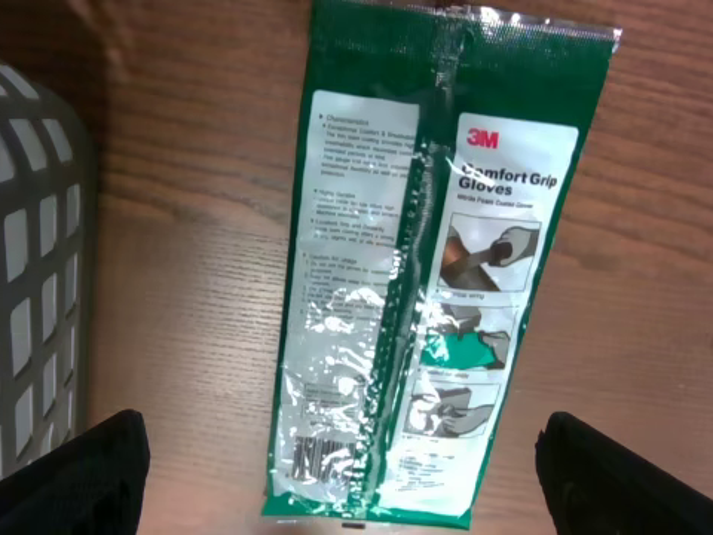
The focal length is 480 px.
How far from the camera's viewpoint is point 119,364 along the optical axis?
0.279 metres

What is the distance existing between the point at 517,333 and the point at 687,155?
12.4 cm

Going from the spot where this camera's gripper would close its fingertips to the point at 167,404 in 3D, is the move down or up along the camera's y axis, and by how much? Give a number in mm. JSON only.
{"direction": "down", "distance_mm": 50}

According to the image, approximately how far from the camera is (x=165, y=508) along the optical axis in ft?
1.050

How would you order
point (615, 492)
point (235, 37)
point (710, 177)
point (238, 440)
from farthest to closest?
point (238, 440), point (710, 177), point (235, 37), point (615, 492)

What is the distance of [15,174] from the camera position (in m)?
0.148

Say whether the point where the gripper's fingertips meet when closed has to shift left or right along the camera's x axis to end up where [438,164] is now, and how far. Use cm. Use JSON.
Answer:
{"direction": "right", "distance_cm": 4.4}

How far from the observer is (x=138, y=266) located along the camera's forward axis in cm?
25.8

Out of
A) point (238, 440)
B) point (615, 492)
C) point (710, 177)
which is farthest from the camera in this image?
point (238, 440)

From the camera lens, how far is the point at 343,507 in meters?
0.310

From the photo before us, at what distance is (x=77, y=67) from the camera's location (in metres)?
0.221

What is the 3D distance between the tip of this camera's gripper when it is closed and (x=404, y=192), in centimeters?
16.2

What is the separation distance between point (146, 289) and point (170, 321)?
2.3 cm

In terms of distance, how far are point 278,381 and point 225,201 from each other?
0.108m

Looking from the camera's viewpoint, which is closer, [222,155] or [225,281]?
[222,155]

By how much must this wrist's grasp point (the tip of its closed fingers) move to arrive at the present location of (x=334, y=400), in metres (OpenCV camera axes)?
(-0.008, 0.044, 0.186)

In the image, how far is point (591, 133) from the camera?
0.244m

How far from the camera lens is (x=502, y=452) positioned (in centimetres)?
31.4

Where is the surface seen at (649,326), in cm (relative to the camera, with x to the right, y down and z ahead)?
(17.0, 3.4, 28.5)

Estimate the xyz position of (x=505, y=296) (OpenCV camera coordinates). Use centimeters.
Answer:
(7.9, 1.5, 26.0)

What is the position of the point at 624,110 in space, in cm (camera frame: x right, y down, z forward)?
(13.1, -7.7, 24.1)

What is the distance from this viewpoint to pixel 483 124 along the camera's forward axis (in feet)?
0.760

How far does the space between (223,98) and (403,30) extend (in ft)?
0.295

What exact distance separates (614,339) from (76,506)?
28.9 cm

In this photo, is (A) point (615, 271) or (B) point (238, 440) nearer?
(A) point (615, 271)

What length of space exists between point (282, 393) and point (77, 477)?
0.212 m

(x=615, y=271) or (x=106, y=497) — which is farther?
(x=615, y=271)
